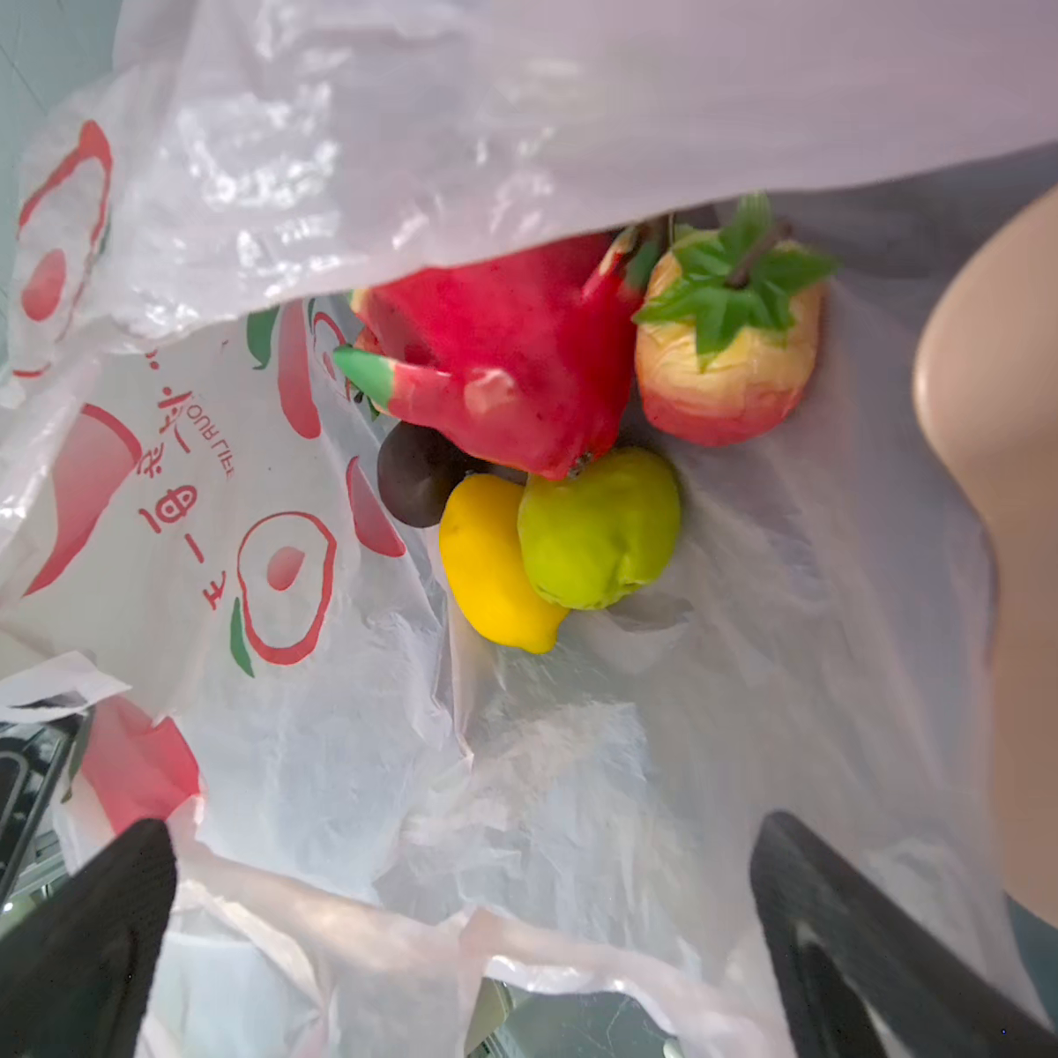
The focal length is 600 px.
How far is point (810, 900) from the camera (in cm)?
7.8
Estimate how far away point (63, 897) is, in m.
0.07
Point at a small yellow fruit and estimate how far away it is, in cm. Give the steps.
Location: (515, 619)
Opposite edges: (464, 480), (528, 650)
Span in pixels = √((528 − 464)² + (650 − 480)²) = 182 px
Real span ≈ 8.0 cm
Depth = focal length × real span ÷ span in pixels = 600 × 8.0 ÷ 182 = 26.4 cm
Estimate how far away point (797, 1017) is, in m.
0.08
